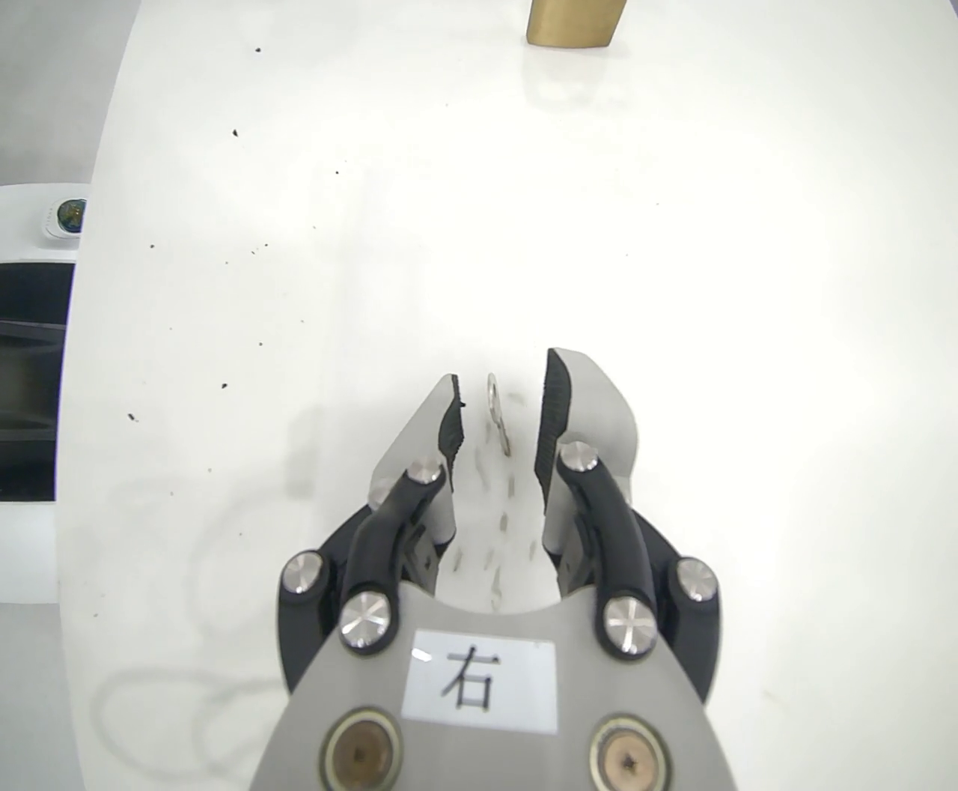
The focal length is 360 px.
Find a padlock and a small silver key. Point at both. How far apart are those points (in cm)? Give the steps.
Padlock: pixel (574, 21), depth ~ 16.6 cm
Small silver key: pixel (498, 420), depth ~ 14.5 cm
Difference across the image ~ 19.4 cm
Depth difference = 16.6 - 14.5 = 2.1 cm
Straight-line distance = sqrt(difference across the image**2 + depth difference**2) = sqrt(19.4**2 + 2.1**2) = 19.5 cm
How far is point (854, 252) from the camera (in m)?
0.173
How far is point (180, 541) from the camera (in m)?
0.133
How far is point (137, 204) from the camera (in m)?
0.153
